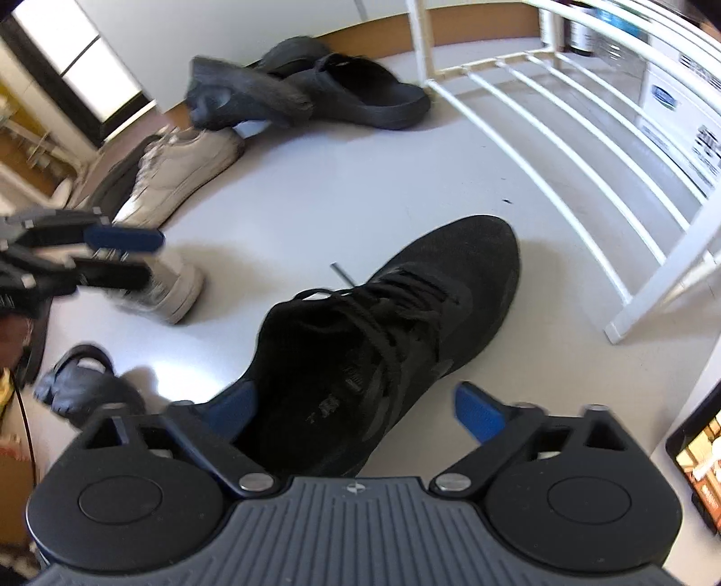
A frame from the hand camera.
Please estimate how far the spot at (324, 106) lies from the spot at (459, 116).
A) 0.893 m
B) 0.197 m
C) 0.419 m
B)
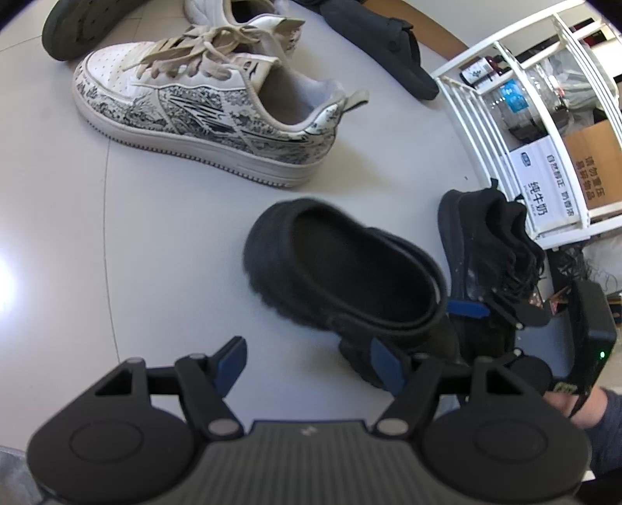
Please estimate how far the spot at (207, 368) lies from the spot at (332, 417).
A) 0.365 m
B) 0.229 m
B)
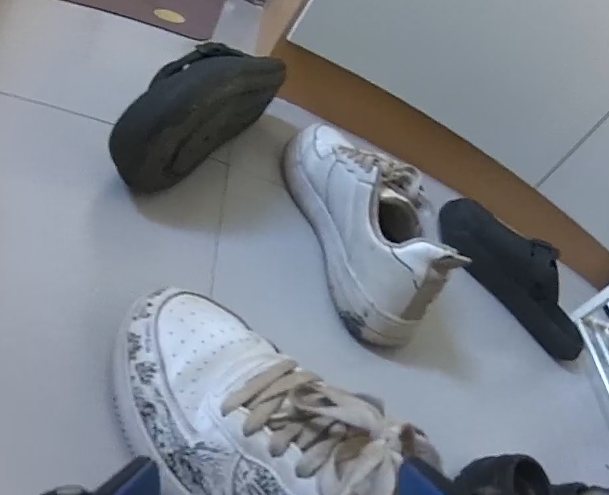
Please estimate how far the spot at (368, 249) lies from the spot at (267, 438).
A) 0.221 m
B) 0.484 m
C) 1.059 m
A)
